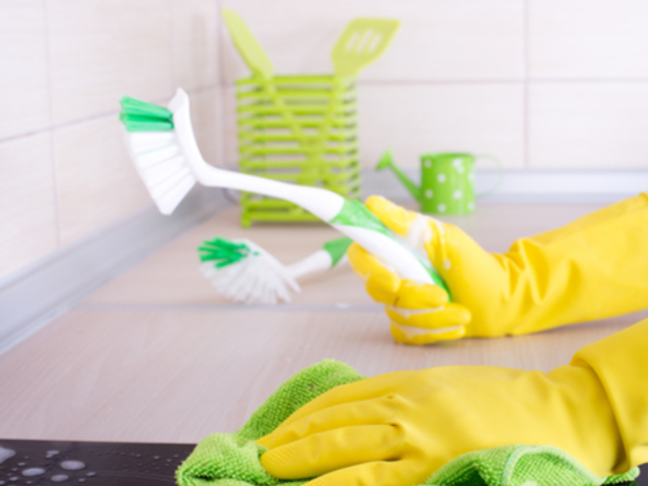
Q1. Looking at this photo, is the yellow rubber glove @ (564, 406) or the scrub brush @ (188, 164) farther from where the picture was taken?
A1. Looks like the scrub brush.

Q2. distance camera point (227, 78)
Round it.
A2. That's 160 centimetres.

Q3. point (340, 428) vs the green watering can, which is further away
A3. My answer is the green watering can.

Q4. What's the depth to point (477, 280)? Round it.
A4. I'd estimate 91 centimetres.

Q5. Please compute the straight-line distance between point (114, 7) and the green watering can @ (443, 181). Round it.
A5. It's about 44 centimetres.

